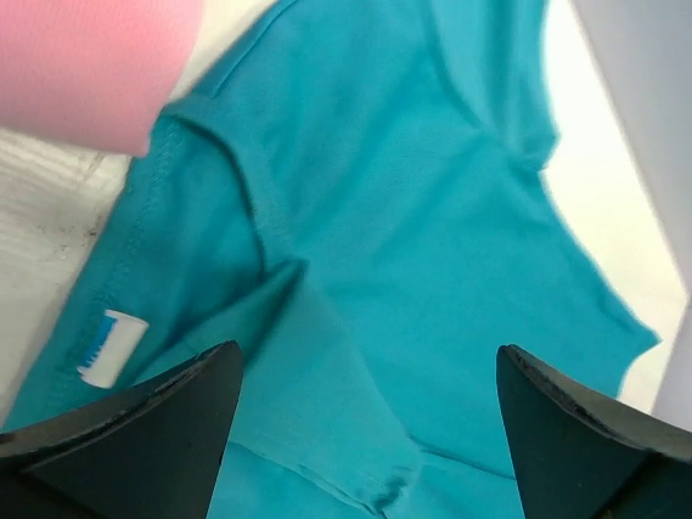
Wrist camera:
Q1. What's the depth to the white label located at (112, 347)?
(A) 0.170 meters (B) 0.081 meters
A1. (A) 0.170 meters

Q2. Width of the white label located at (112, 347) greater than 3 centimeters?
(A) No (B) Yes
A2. (A) No

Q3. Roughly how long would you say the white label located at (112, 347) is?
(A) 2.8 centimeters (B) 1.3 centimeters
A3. (A) 2.8 centimeters

